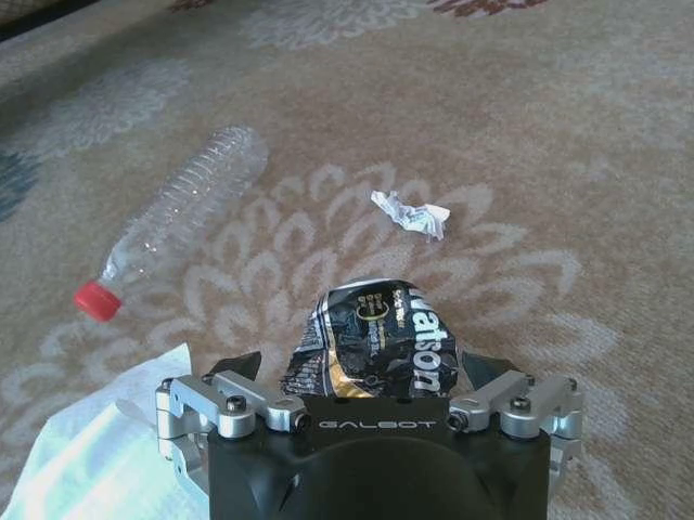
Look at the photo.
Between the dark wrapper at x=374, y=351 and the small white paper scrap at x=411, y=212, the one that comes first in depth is the dark wrapper.
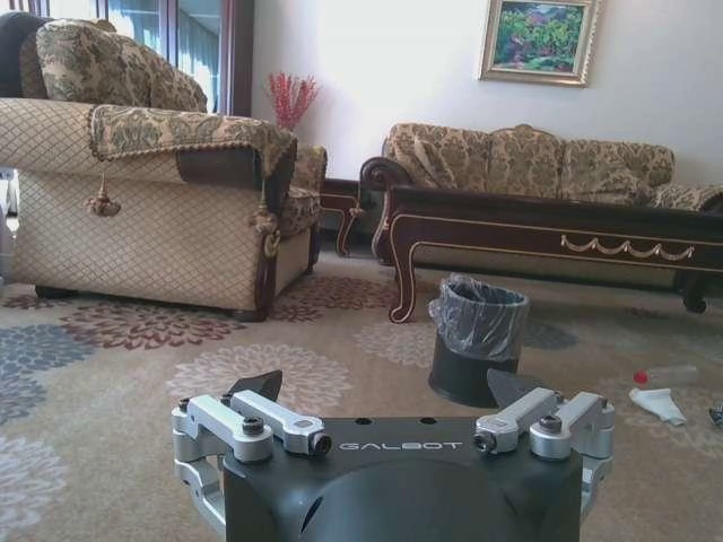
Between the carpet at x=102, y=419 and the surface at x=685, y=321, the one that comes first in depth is the carpet at x=102, y=419.
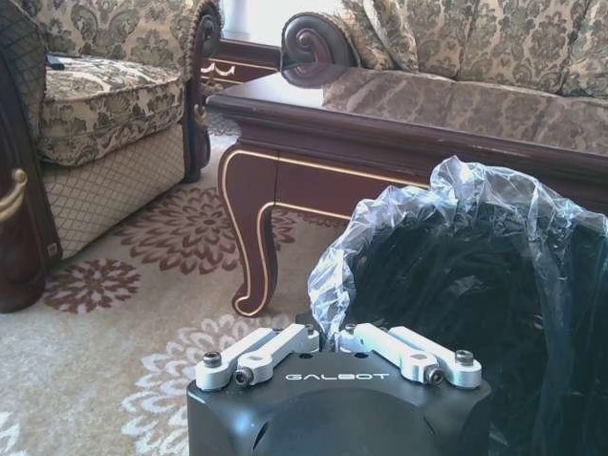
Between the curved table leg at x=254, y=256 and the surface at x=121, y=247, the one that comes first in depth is the curved table leg at x=254, y=256.
